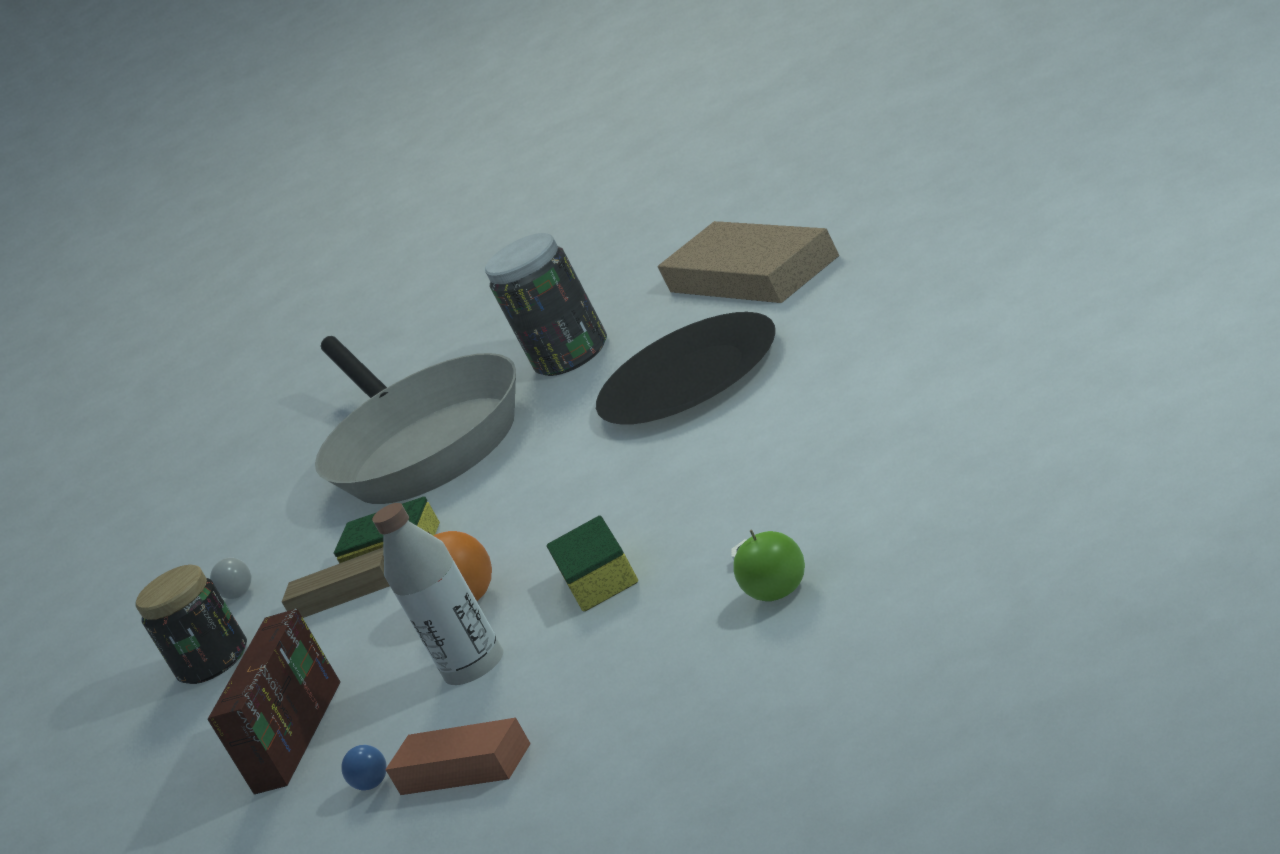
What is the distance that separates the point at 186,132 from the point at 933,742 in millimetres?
2739

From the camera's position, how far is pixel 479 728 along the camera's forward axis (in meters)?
2.607

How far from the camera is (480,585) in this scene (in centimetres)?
286.1

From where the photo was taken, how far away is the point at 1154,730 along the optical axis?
220.9 centimetres

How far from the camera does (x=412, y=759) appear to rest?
2.613 metres

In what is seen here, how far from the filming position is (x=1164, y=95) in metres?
3.193

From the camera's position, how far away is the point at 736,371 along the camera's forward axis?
3.057m

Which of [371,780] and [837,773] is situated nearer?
[837,773]

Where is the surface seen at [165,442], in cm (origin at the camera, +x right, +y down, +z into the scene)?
(-57.0, 1.9, 364.1)

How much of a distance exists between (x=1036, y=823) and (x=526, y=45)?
239.8cm

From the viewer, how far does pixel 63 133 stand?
5143mm

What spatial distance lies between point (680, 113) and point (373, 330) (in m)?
0.498

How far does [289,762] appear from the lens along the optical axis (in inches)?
108.37

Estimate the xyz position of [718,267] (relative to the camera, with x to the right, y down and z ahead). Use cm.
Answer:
(8.4, -17.0, 323.8)

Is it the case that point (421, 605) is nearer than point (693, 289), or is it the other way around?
point (421, 605)

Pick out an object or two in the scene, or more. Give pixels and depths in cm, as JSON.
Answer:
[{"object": "bottle", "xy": [436, 599], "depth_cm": 271.9}]

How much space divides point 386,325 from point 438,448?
1.442 feet

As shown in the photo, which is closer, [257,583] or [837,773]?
[837,773]
